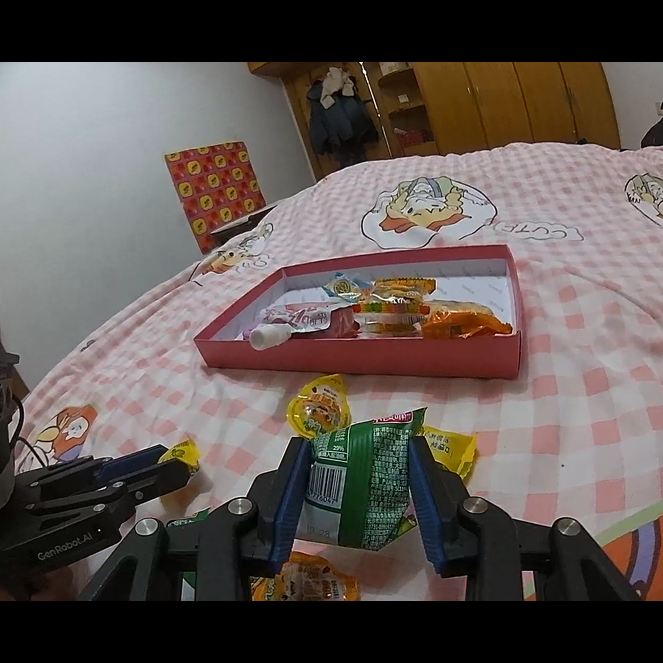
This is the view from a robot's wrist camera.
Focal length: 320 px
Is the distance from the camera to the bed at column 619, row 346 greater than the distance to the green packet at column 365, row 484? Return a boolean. true
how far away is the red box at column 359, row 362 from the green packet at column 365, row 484 approx. 0.115 m
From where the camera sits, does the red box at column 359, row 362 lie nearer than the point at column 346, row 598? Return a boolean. false
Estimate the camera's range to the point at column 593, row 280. approx. 0.222 m
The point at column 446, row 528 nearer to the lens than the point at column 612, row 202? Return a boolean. true
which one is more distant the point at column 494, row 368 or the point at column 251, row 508 the point at column 494, row 368
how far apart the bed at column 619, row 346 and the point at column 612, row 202 approx. 0.498 m
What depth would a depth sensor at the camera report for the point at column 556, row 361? approx. 0.164 m
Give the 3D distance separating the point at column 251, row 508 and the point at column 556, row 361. approx. 0.189 m
